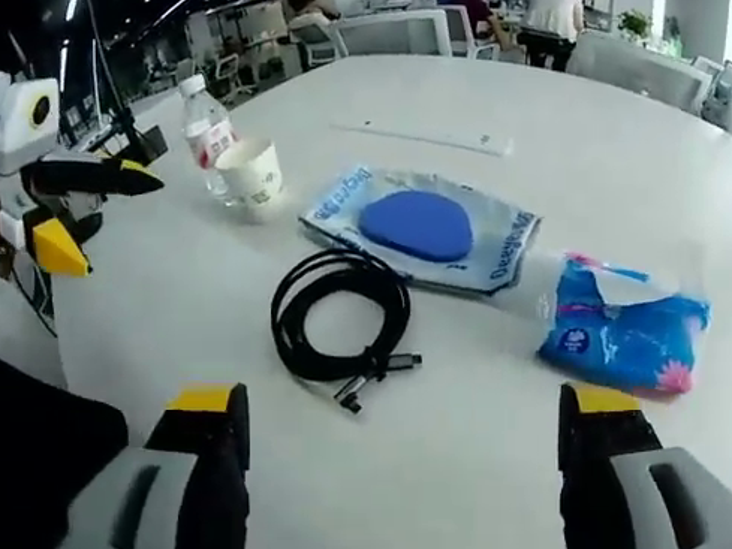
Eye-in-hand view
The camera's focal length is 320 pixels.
**Please report how much more distance separates the camera from the spot at pixel <232, 62> than from the spot at pixel <437, 465>.**
336.0cm.

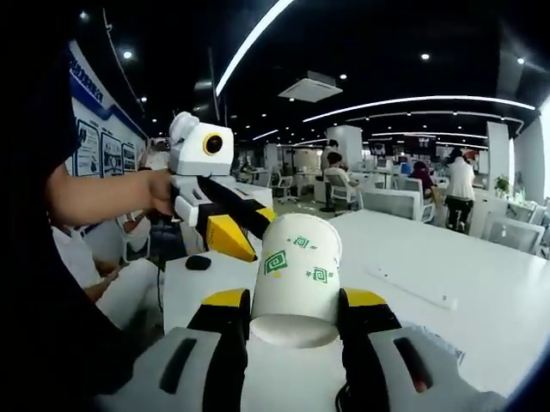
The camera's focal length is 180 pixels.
**Please report how much more distance separates the camera from the spot at pixel <372, 116> than from the spot at pixel <424, 324>.**
445.0cm.

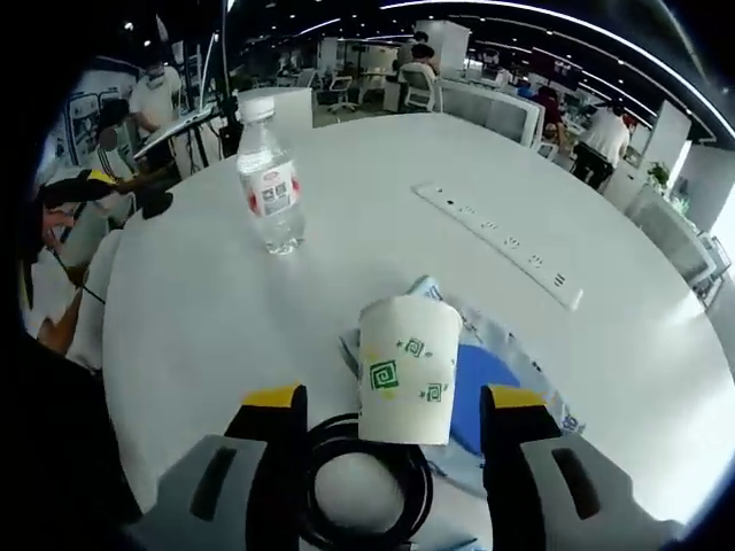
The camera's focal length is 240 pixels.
**Please report how much more distance separates the camera from the spot at pixel <327, 86> than from the spot at pixel <203, 211>.**
294.5cm.

